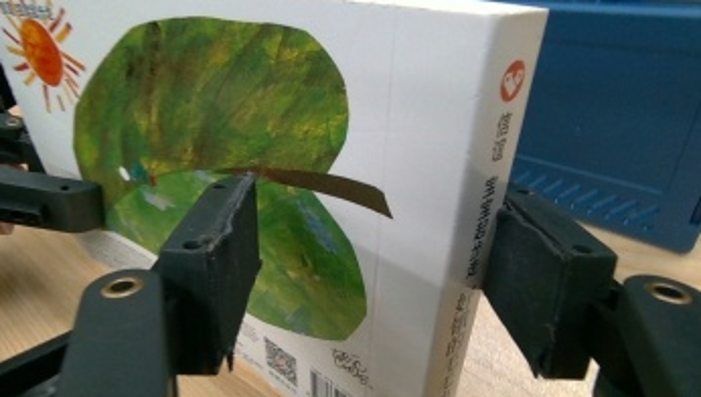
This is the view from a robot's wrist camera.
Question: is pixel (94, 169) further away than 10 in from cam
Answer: No.

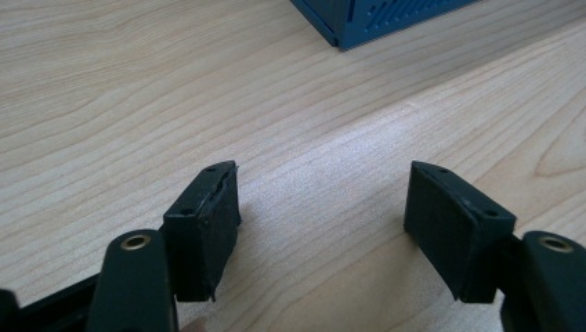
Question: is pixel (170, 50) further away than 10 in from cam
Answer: No.

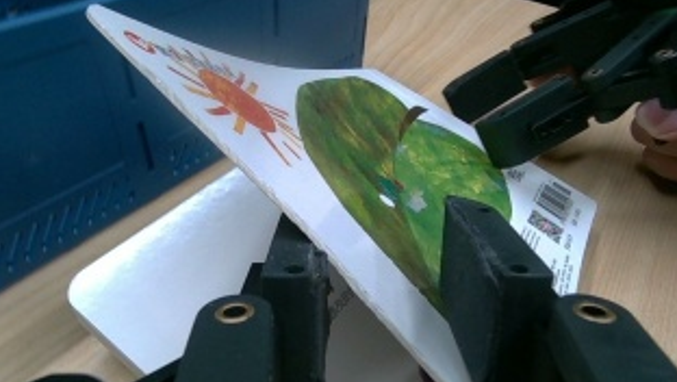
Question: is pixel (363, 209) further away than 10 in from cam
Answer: No.

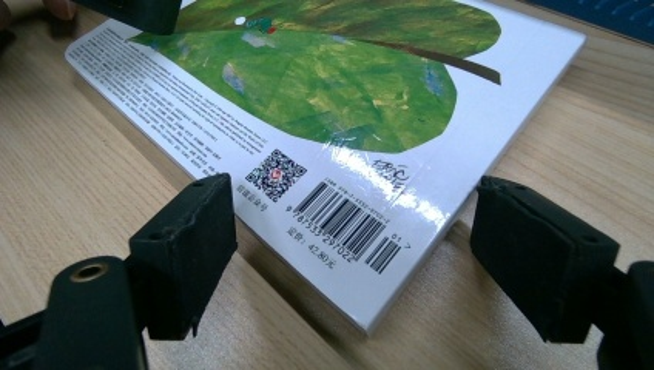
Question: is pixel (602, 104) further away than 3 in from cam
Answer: Yes.

